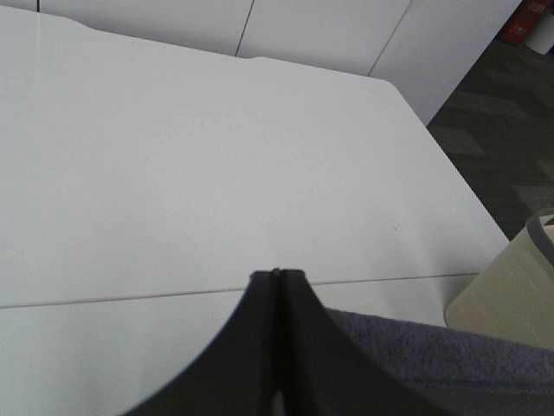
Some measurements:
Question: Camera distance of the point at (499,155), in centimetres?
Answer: 279.8 centimeters.

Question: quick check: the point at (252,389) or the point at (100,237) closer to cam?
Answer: The point at (252,389) is in front.

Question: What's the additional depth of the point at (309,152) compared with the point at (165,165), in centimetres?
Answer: 15.1 centimeters, approximately.

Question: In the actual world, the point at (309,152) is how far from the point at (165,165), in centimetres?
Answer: About 27.7 centimeters.

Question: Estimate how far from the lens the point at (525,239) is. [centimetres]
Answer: Maybe 53.0 centimeters.

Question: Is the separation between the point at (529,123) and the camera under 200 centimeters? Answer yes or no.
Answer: No

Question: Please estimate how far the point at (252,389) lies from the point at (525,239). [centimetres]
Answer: Roughly 56.0 centimeters.

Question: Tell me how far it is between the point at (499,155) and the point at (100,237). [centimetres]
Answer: Approximately 282.9 centimeters.

